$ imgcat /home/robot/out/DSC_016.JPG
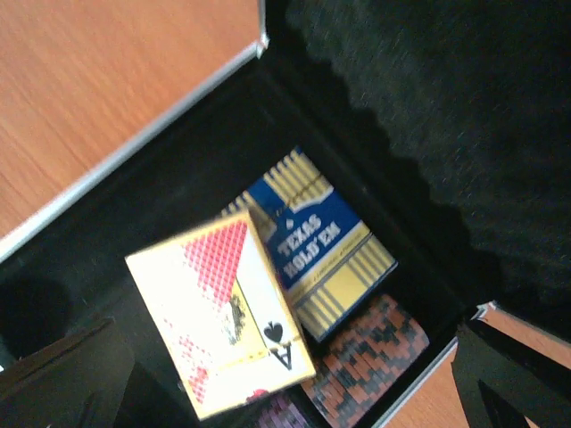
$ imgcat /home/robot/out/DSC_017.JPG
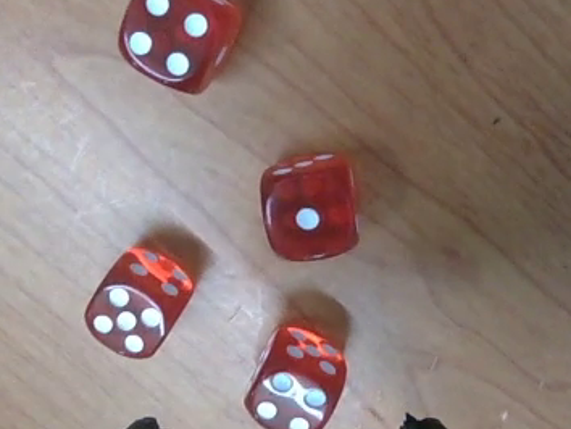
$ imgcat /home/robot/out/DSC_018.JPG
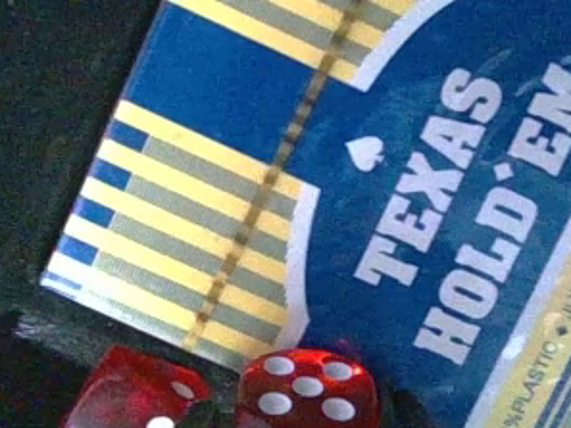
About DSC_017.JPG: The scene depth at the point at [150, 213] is 5 inches.
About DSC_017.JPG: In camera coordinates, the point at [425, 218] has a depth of 5 inches.
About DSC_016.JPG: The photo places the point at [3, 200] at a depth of 8 inches.
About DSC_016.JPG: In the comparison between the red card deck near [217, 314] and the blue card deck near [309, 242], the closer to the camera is the red card deck.
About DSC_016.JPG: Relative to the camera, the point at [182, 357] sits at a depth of 7 inches.
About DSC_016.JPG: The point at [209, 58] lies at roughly 9 inches from the camera.
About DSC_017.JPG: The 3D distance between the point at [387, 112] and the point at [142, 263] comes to 2 inches.
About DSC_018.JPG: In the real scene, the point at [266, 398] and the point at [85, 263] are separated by 1 inch, point to point.
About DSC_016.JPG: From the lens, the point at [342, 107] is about 7 inches away.
